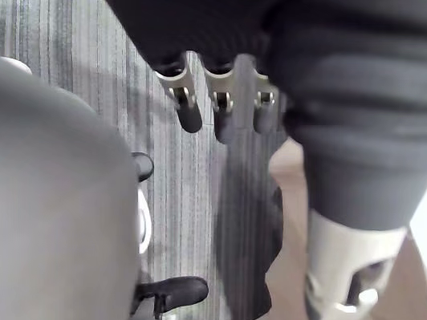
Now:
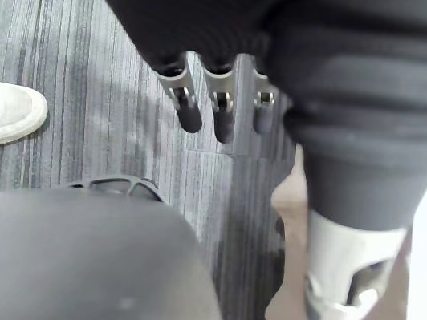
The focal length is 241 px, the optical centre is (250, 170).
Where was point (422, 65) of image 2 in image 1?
on the gripper
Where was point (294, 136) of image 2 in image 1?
on the gripper
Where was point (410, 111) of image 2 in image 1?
on the gripper
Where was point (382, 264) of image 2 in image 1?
on the gripper
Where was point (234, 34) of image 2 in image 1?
on the gripper
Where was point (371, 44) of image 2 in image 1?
on the gripper
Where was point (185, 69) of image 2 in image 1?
on the gripper
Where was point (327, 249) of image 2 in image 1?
on the gripper
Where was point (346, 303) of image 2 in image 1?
on the gripper
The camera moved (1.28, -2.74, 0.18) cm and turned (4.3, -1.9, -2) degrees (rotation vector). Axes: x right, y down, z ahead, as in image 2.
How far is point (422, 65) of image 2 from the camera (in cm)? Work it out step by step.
Match in image 1: it moves with the camera, so can't triangulate
Estimated depth ≈ 5.2 cm
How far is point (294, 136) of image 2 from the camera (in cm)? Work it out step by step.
Match in image 1: it moves with the camera, so can't triangulate
Estimated depth ≈ 6.8 cm
